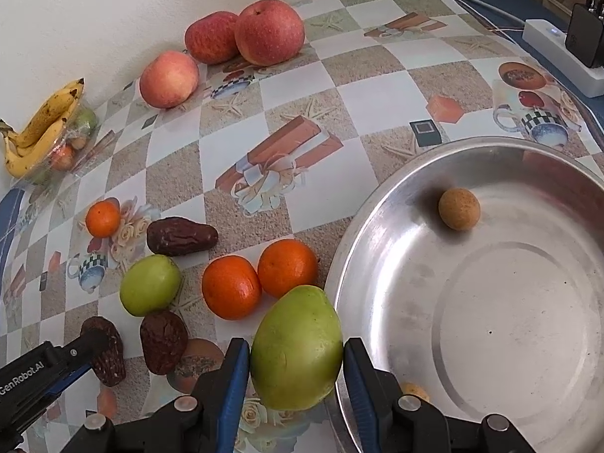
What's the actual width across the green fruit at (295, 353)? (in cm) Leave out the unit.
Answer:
3.5
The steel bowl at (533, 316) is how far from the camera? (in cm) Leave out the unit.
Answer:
14.2
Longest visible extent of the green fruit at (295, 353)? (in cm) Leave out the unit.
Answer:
5.0
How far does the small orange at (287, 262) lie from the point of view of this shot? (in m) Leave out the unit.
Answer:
0.168
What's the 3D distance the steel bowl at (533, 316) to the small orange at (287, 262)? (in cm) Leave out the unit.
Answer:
15.5
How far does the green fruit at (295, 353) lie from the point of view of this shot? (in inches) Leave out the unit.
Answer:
4.2
